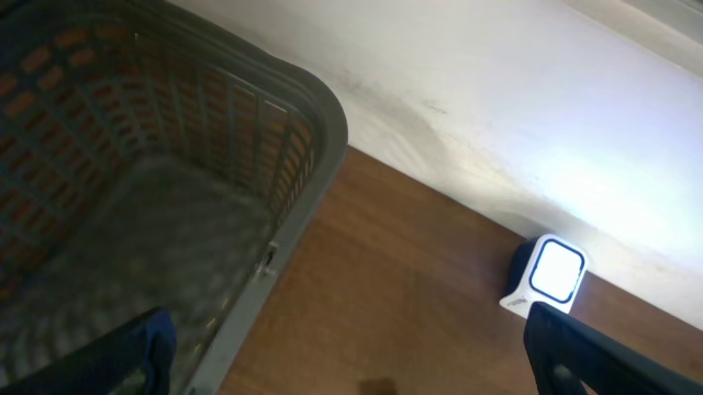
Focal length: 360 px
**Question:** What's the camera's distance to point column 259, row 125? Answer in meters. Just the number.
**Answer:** 0.385

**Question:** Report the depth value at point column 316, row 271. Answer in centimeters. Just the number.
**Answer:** 54.1

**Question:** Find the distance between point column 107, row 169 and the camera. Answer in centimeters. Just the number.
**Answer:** 46.9

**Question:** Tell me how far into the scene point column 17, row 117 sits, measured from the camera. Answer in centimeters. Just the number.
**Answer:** 32.7

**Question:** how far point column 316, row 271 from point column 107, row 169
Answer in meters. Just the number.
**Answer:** 0.318

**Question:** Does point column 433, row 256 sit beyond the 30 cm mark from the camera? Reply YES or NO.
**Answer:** YES

